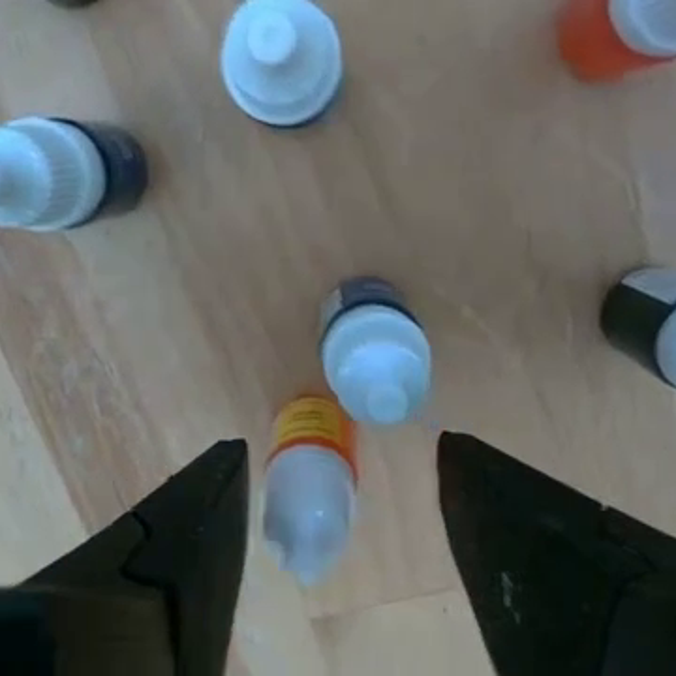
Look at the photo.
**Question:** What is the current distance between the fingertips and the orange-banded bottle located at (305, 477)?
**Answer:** 0.3in

